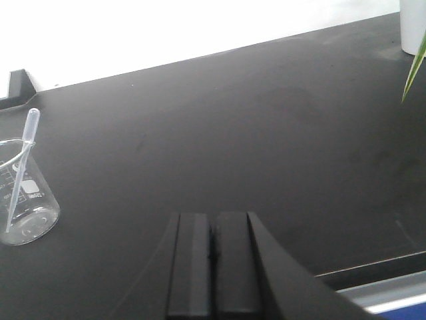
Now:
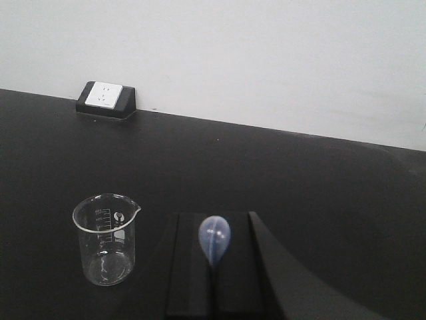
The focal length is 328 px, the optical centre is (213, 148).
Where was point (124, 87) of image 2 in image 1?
[11, 72]
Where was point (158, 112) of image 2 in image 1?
[61, 86]
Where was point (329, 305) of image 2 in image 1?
on the gripper
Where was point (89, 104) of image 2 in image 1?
out of view
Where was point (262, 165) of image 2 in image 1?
[183, 88]
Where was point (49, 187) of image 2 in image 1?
out of view
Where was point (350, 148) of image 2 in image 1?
[265, 47]
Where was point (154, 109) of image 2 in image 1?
[56, 85]
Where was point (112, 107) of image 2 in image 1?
[6, 96]
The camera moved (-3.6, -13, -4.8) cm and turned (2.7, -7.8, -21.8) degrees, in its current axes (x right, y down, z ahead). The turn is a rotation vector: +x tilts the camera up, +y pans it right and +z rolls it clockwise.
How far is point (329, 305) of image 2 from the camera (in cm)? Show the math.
Same point in image 1: it moves with the camera, so can't triangulate
Estimated depth ~ 6.8 cm
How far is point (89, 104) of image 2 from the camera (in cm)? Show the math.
Same point in image 1: out of view, so can't triangulate
Estimated depth ~ 92.7 cm
